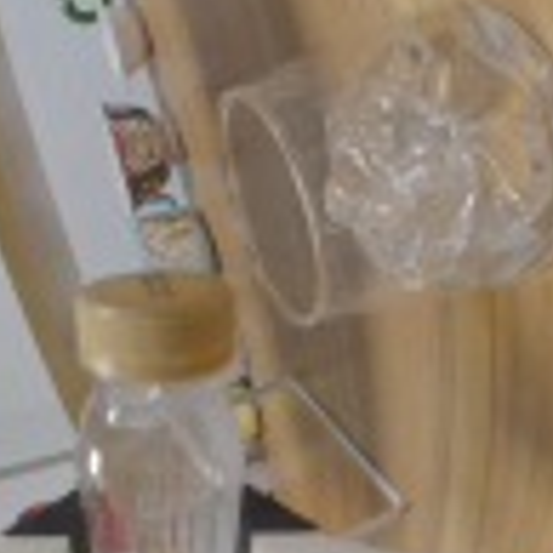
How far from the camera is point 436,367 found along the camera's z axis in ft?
0.722

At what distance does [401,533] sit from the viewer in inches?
12.04

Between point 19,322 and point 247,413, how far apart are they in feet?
5.257

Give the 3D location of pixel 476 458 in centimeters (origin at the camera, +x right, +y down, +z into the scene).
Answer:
(9.5, 8.1, 20.3)

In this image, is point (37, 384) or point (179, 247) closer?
point (179, 247)

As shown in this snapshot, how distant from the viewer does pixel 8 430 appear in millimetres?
1857

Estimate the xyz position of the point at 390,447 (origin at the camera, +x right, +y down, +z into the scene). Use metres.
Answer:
(0.076, 0.105, 0.295)

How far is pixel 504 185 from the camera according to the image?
0.104 metres

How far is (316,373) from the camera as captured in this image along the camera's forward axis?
0.393 meters

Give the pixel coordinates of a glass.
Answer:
(407, 156)

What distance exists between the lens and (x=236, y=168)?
0.147 meters

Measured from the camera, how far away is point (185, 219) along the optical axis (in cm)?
61.4

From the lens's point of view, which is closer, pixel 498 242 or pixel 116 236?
pixel 498 242

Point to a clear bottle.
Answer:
(162,493)

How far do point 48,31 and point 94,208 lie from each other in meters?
0.760

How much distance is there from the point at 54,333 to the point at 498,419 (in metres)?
0.182

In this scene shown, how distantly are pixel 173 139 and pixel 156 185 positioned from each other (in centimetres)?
7.7

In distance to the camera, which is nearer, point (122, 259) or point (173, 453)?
point (173, 453)

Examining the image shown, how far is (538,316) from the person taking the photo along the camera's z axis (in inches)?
5.77
